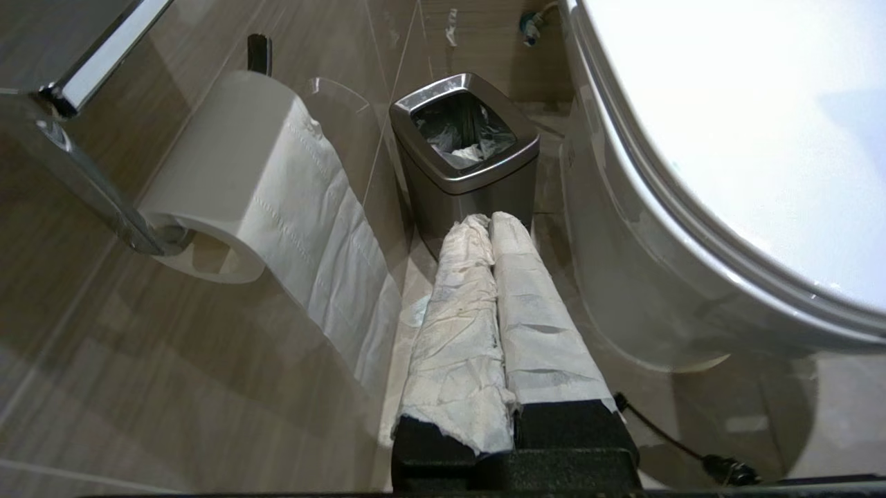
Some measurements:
Which of these is closer to the viewer: the lid at (457, 180) or the toilet at (724, 149)? Reply in plain English.
Answer:
The nearer one is the toilet.
Straight-line distance, the wall-mounted paper roll at (250, 185) to the toilet at (724, 149)? Reply in plain English.
Answer:
~391 millimeters
i need the depth for the wall-mounted paper roll at (250, 185)
Reply in plain English.
Answer:
Looks like 227 millimeters.
For a two-finger grasp, how wide is the lid at (457, 180)? Reply in plain English.
Answer:
Something like 186 millimeters.
